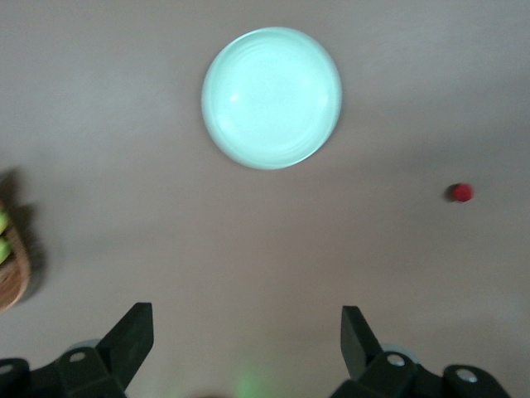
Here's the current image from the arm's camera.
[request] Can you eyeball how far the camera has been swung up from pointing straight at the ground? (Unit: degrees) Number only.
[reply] 17
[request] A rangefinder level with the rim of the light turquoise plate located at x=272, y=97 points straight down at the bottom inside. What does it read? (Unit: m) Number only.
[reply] 0.019
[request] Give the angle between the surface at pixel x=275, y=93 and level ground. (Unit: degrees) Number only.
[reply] 1
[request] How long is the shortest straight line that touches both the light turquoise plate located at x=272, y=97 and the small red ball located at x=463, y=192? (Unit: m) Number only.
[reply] 0.239
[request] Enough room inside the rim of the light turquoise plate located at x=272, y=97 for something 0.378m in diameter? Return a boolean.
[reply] false
